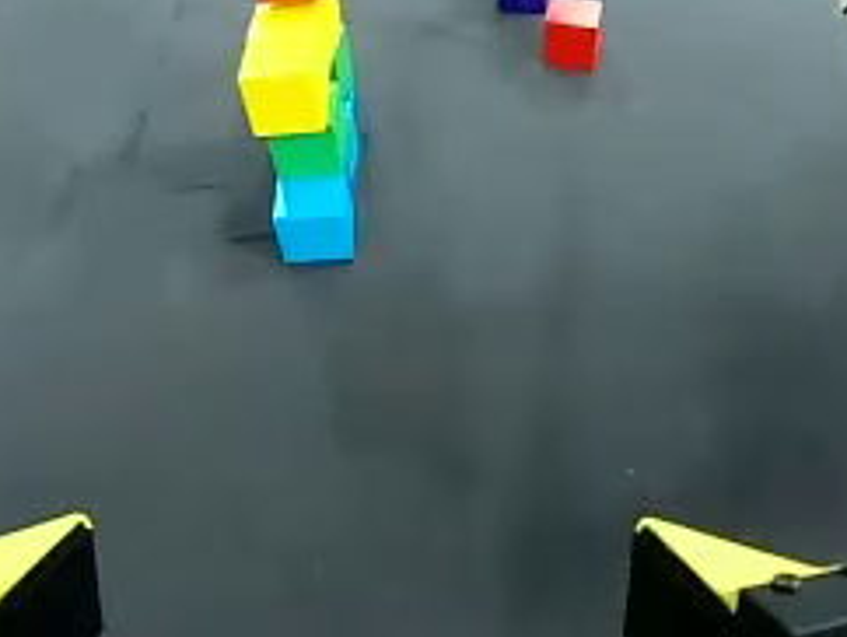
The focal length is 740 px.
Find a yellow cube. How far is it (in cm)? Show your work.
Pixel: (292, 50)
Edge pixels: (243, 66), (330, 66)
Size in pixels = 330 - 243 = 87 px
True size: about 3.4 cm
Distance from the camera = focal length * true size / size in pixels = 740 * 3.4 / 87 = 28.9 cm
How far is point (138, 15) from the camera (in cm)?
49.9
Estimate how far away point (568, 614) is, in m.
0.221
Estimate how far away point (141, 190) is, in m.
0.379
